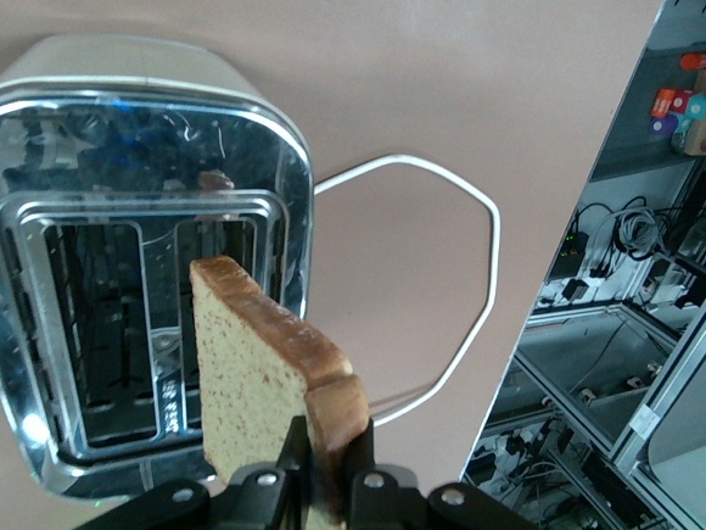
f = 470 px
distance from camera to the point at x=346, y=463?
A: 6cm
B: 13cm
B

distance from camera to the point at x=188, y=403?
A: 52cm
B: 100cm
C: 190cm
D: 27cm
D

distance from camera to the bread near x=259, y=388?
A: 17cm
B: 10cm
A

